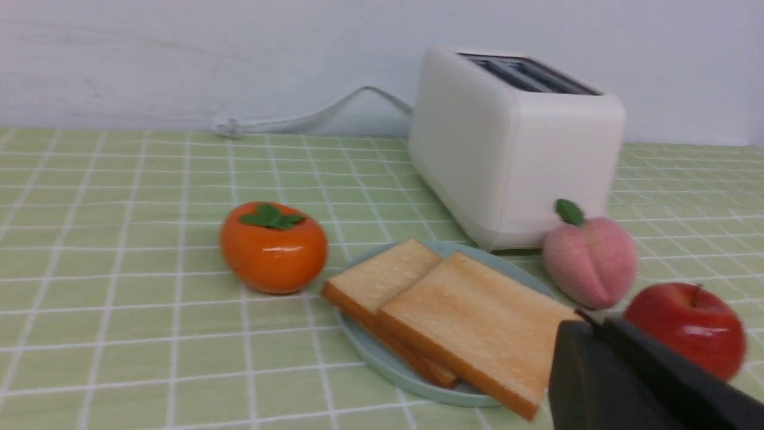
Query: What is the 3D position of the orange persimmon relative to the camera, given as x, y, z in cm with axes x right, y down, z forward?
Result: (-8.4, 1.9, 40.9)
Query: With the camera at the origin and axes x right, y down, z forward, what are the coordinates of the slice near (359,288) in cm?
Result: (-2.0, 5.0, 40.2)
